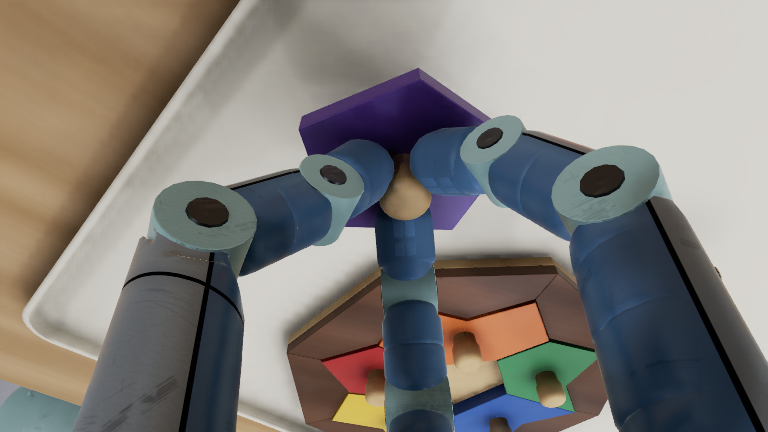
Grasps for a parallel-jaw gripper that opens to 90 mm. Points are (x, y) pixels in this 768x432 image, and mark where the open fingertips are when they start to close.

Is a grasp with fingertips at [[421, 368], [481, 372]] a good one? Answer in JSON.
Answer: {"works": false, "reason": "misses"}

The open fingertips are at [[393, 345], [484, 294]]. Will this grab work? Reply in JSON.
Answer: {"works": false, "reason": "misses"}

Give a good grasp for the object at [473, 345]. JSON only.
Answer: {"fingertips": [[430, 345], [499, 336]]}

